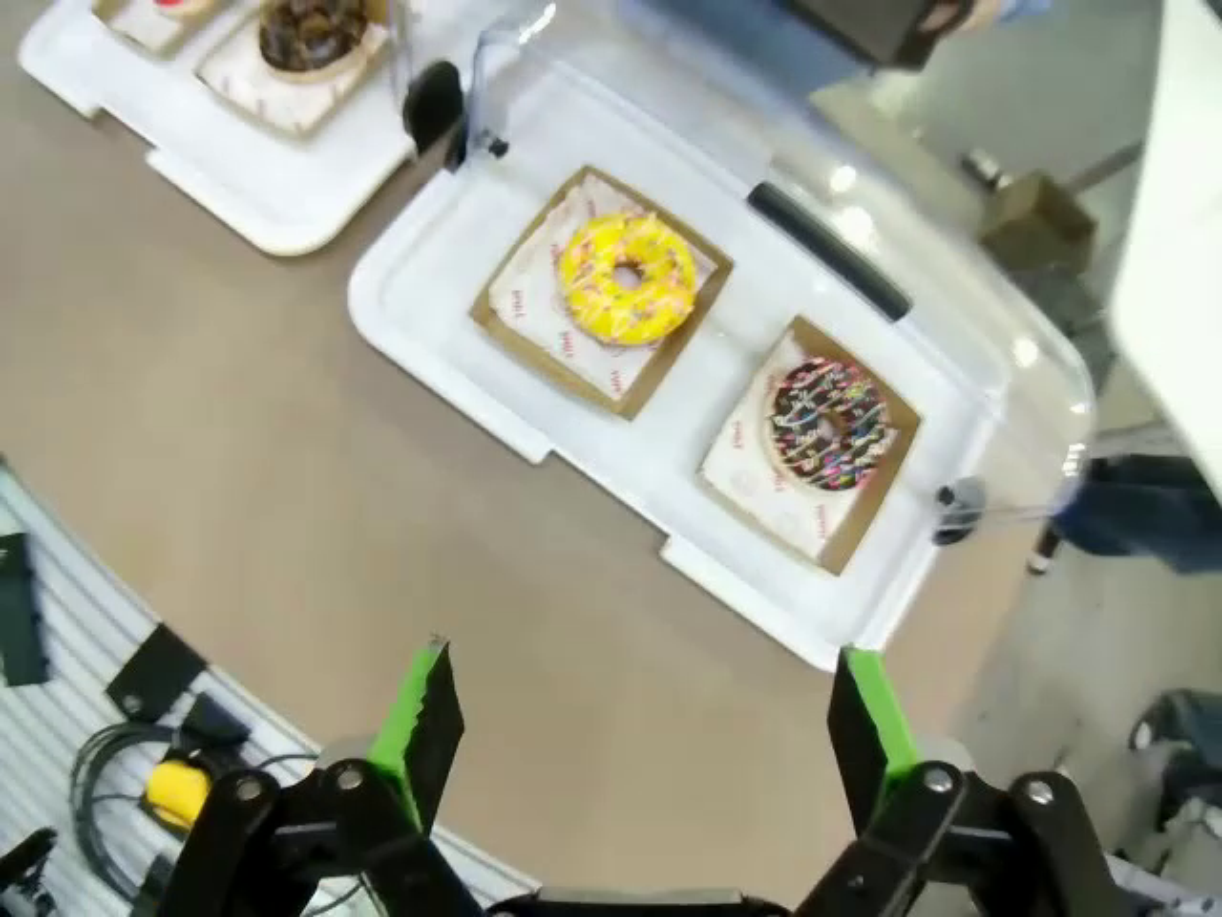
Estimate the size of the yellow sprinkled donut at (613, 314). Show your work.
Actual span ≈ 9.2 cm
Edges: (560, 279), (695, 279)
Span in the image = 695 - 560 = 135 px
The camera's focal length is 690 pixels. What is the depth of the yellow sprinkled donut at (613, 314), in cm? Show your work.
Depth = focal length · actual span / span in the image = 690 · 9.2 / 135 = 47.0 cm
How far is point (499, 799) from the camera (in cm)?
43.9
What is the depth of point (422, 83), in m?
0.396
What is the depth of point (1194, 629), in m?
1.669
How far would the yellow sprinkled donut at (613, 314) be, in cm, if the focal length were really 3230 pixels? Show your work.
Depth = focal length · actual span / span in the image = 3230 · 9.2 / 135 = 220.1 cm
